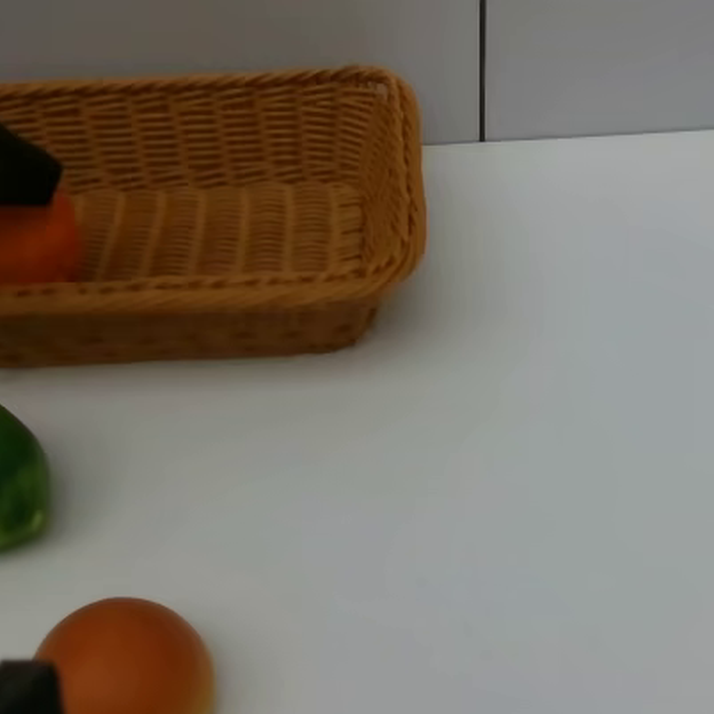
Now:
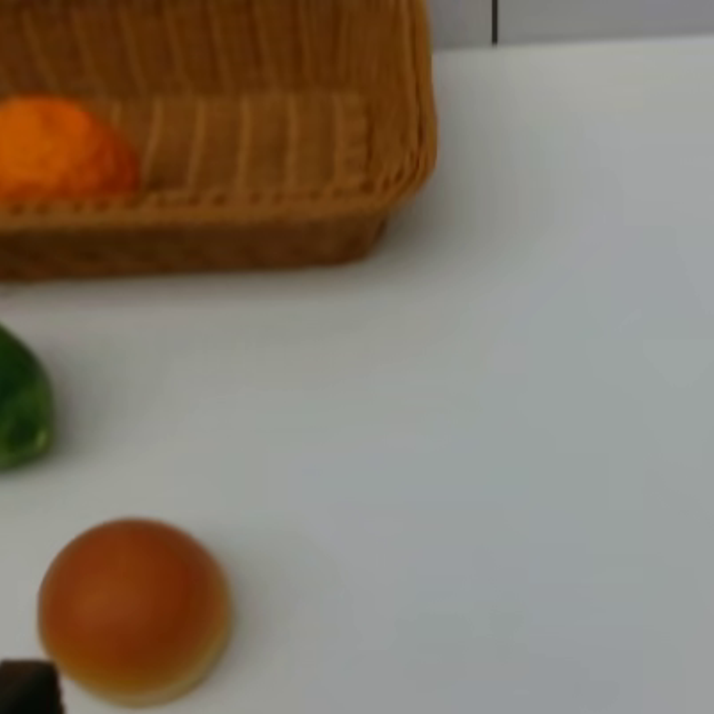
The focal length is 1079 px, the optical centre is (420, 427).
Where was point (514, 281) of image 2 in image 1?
[500, 366]
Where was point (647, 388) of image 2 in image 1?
[629, 471]
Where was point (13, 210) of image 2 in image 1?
[19, 293]
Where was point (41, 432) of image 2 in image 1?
[37, 513]
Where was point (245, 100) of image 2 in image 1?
[245, 191]
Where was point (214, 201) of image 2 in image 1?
[213, 286]
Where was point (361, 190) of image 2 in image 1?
[354, 276]
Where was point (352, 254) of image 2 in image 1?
[344, 340]
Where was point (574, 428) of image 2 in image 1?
[558, 510]
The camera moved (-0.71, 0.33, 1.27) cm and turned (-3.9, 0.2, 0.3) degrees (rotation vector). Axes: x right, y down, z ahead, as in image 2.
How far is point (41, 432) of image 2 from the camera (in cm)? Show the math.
In image 1: (37, 513)
Lens distortion: small
Corrected for the turn = (37, 513) rotated by (3.9, -0.2, -0.3) degrees = (34, 441)
Disparity in y = 441 − 432 = 9 px, too small to triangulate
Depth by eye ≈ 44.8 cm
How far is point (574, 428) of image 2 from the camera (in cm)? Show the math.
In image 1: (558, 510)
Lens distortion: small
Corrected for the turn = (558, 510) rotated by (3.9, -0.2, -0.3) degrees = (554, 436)
Disparity in x = 554 − 574 = -20 px
Pixels from centre = 554 − 420 = 134 px
Depth = (focal length × move right − pixels from centre × move ahead) / disparity = (1079 × (-0.71) − 134 × 1.27) / (-20) = (-766.09 − 170.18) / (-20) = -936.27 / (-20) = 46.8 cm
